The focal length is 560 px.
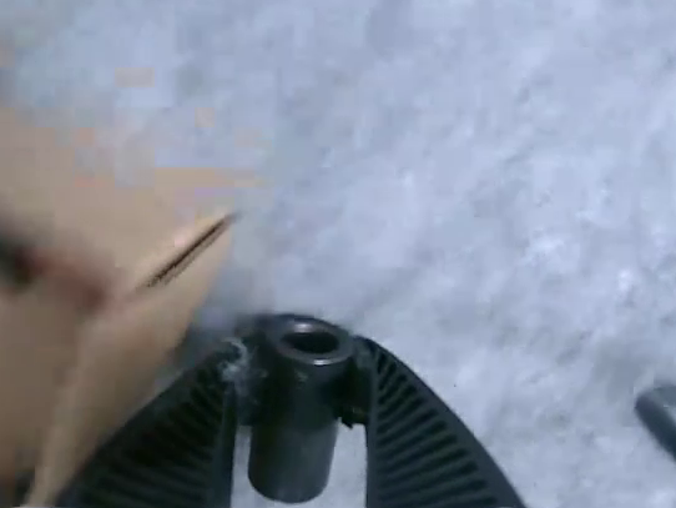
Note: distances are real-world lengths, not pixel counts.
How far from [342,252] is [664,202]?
6.7 cm

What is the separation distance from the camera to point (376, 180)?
4.79 inches

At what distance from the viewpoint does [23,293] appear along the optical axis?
0.134 meters

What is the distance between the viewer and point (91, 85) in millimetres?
123

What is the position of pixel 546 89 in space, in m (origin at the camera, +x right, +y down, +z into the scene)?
(0.041, -0.033, 0.113)

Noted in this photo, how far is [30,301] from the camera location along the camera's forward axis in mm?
135

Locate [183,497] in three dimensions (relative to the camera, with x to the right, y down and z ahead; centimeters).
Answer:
(-2.2, 3.5, 8.2)

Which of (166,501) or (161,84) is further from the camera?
(161,84)

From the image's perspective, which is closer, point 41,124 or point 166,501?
point 166,501

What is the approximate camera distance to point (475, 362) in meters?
0.132

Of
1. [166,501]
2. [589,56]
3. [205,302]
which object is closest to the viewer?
[166,501]

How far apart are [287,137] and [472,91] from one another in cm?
3.9

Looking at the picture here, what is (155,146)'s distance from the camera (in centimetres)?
12.6

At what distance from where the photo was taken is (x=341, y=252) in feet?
0.411

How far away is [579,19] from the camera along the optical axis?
0.108m

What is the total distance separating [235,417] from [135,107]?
0.070 meters

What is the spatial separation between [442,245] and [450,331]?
0.067 feet

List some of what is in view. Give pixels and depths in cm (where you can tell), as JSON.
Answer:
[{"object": "cardboard box", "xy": [102, 322]}, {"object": "black sleeve", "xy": [294, 408], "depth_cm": 11.4}]
